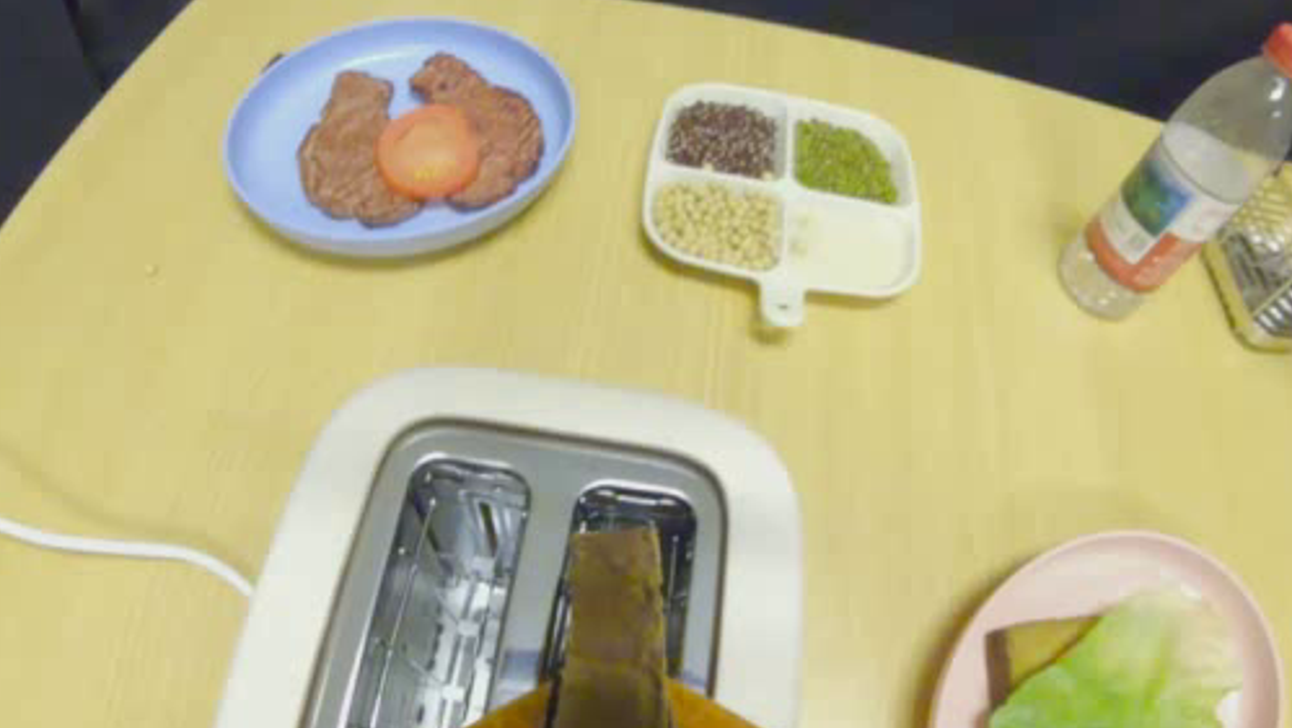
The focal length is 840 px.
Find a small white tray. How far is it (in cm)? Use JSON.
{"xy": [845, 237], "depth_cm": 45.1}
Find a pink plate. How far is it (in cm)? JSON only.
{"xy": [1075, 581], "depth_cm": 33.1}
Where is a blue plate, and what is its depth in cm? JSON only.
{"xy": [384, 50], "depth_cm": 48.9}
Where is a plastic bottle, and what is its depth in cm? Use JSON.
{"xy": [1236, 120], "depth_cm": 32.9}
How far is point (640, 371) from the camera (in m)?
0.397
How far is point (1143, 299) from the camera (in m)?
0.448
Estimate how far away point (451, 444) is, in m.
0.189
